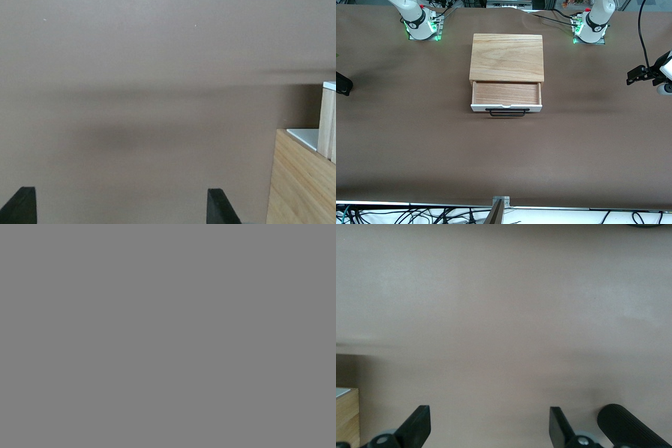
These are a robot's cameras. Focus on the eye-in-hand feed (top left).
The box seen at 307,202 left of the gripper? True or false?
False
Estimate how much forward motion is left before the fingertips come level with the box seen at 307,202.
About 11.8 inches
